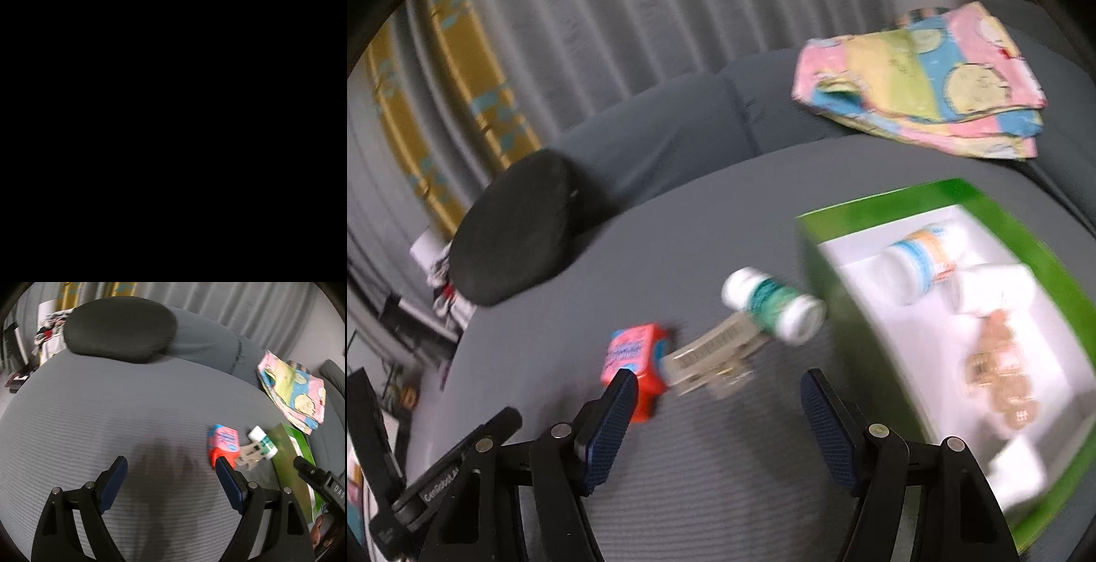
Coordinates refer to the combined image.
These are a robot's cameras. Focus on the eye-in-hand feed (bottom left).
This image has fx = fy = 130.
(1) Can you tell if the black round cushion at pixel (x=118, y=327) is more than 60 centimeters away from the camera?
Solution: No
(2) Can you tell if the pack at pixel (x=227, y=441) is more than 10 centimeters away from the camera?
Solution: Yes
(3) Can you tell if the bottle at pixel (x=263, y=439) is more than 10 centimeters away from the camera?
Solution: Yes
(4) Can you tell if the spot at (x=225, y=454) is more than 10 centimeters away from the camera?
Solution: Yes
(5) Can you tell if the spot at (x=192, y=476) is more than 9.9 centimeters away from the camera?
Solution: Yes
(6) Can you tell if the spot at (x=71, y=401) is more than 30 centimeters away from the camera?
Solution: No
